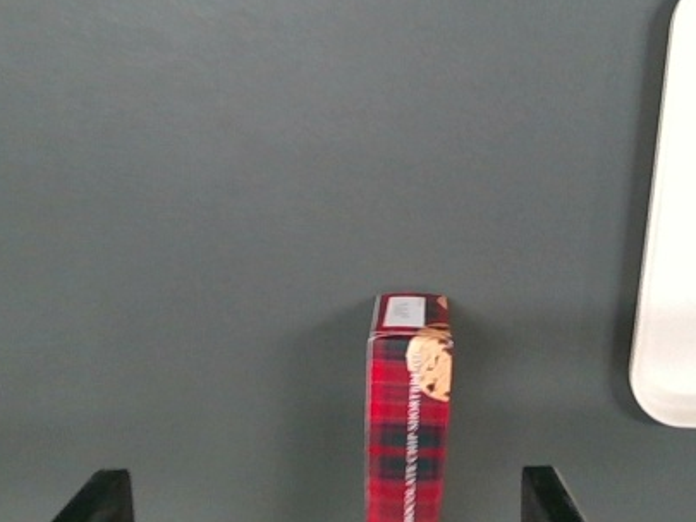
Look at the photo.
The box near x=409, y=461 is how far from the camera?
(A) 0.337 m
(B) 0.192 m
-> A
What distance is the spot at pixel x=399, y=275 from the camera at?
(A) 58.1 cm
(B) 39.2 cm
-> B
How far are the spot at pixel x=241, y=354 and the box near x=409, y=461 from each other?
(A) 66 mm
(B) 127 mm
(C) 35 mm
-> B
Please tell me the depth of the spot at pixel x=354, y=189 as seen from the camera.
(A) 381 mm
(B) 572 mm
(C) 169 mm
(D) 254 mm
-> A
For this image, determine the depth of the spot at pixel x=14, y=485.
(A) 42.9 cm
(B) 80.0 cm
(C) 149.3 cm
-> A
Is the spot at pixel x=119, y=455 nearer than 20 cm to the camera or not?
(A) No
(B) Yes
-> A
